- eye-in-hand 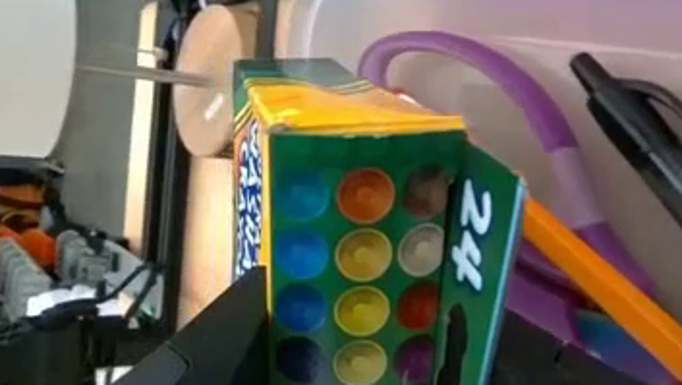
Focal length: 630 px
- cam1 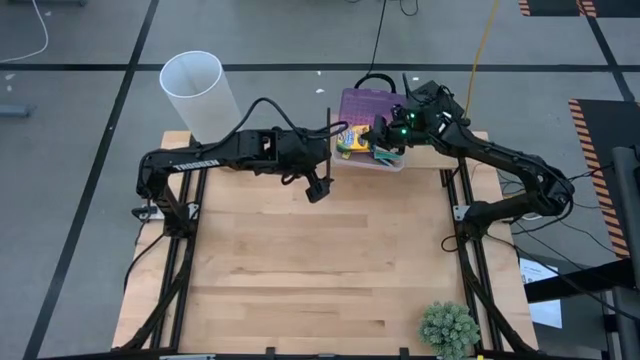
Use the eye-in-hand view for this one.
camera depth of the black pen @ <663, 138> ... 13.0cm.
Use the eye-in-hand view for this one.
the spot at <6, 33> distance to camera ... 40.1cm.
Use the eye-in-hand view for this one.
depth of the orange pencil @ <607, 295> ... 12.9cm.
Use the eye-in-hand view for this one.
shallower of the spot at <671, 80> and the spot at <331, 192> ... The spot at <331, 192>.
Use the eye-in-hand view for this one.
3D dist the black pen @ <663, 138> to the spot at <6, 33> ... 40.9cm.
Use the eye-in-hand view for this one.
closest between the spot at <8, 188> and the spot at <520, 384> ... The spot at <520, 384>.
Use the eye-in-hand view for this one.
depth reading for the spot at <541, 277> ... 14.6cm.
